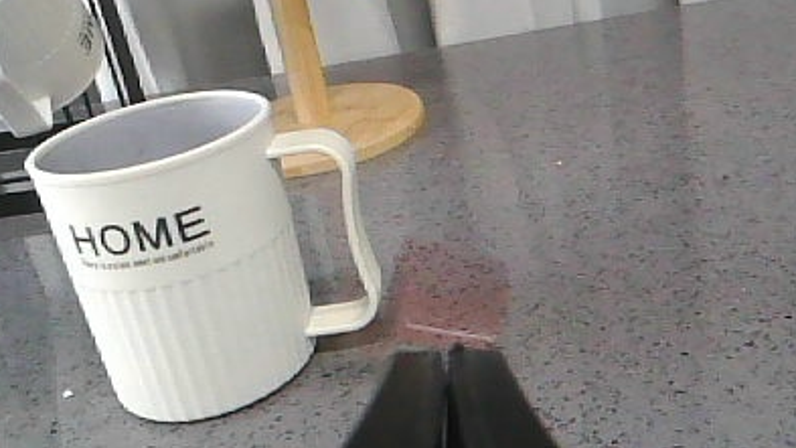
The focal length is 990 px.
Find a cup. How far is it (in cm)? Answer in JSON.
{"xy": [161, 195], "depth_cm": 31.3}
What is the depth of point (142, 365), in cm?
34.2
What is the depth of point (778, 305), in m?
0.354
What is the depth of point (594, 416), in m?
0.313
